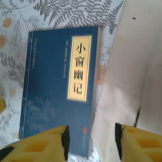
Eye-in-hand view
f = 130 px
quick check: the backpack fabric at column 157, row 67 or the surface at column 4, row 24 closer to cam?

backpack fabric at column 157, row 67

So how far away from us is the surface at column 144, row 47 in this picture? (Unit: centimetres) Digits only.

14.5

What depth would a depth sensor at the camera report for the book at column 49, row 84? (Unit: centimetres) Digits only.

20.9

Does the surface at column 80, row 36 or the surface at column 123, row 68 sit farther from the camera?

surface at column 80, row 36

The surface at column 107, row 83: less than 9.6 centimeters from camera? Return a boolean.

False

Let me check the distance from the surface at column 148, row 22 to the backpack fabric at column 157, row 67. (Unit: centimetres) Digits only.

5.2

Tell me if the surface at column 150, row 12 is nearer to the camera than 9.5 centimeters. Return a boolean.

False

